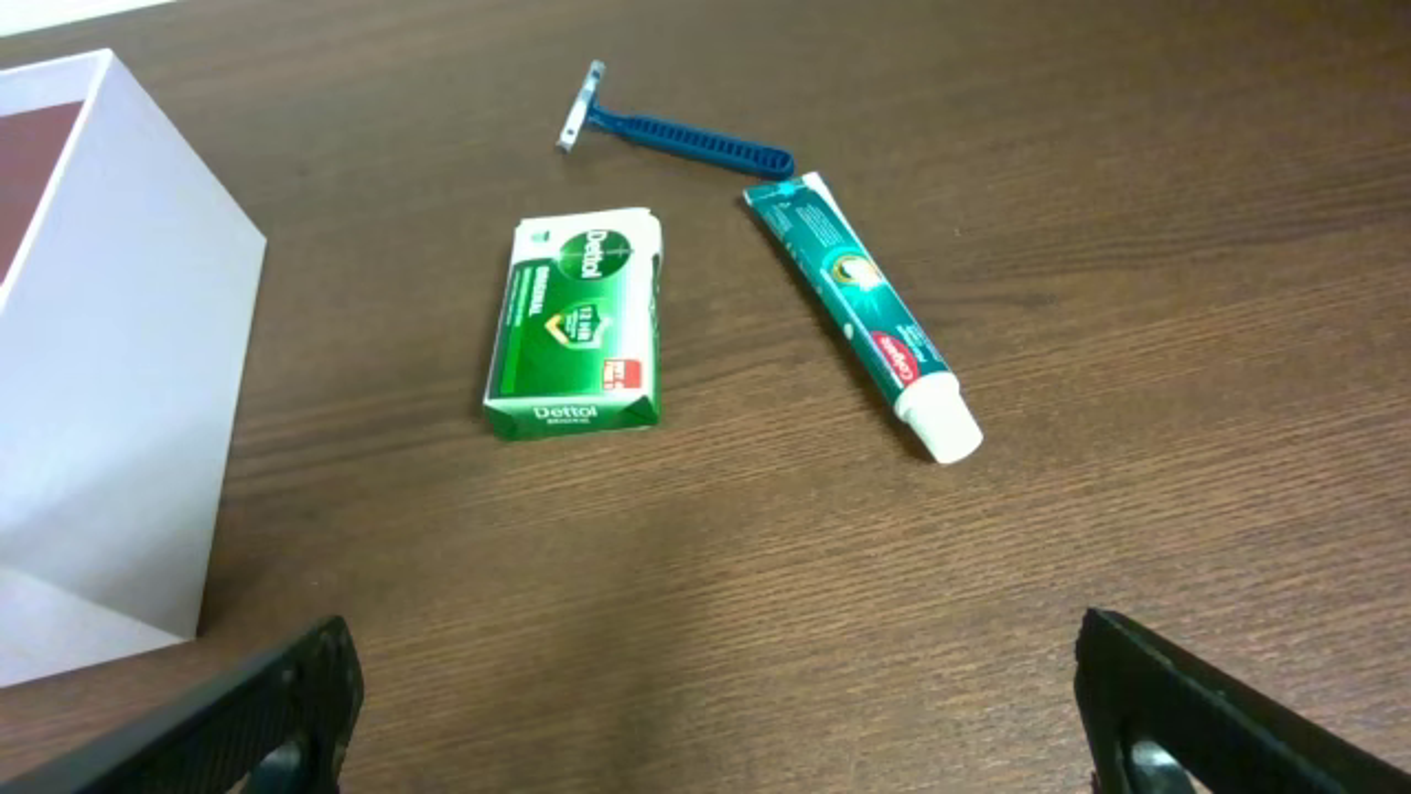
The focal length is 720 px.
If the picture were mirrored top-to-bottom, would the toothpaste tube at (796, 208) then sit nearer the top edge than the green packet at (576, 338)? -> no
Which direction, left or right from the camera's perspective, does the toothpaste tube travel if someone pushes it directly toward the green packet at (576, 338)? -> left
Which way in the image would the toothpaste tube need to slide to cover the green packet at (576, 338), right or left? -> left
